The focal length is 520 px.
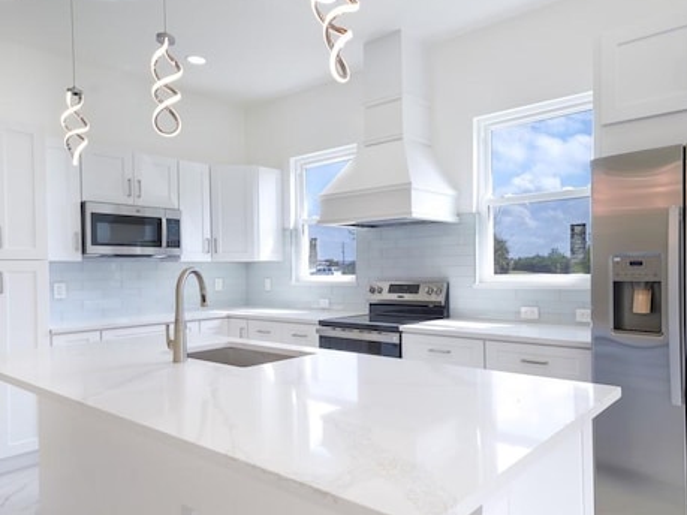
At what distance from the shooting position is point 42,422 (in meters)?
2.60

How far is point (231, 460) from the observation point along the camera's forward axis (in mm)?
1060

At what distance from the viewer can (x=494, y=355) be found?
287 centimetres

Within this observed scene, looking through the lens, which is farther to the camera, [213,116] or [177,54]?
[213,116]

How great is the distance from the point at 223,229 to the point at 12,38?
200 centimetres

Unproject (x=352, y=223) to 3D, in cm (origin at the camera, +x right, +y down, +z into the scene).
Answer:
(8, -25, 391)

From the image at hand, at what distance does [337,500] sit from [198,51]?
12.8 feet

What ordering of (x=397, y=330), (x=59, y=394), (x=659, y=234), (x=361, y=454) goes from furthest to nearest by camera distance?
1. (x=397, y=330)
2. (x=659, y=234)
3. (x=59, y=394)
4. (x=361, y=454)

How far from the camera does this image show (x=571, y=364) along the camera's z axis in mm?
2546

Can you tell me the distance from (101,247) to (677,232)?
3.72 meters

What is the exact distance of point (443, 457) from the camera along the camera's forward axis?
39.7 inches

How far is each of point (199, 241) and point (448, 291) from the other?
2.26 metres

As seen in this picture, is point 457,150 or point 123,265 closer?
point 457,150

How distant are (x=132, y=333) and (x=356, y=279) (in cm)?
178

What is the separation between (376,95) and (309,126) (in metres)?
1.18

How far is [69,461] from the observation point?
236 cm

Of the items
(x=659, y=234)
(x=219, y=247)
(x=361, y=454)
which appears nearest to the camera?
(x=361, y=454)

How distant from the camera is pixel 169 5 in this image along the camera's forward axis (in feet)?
11.1

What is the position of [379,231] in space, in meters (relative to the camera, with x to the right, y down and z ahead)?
(0.30, -0.21, 4.25)

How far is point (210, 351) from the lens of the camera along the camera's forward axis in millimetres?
2594

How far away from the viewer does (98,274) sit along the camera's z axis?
14.5ft

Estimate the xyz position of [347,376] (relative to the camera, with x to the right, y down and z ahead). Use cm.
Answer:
(2, 41, 180)

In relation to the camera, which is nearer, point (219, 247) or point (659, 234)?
point (659, 234)
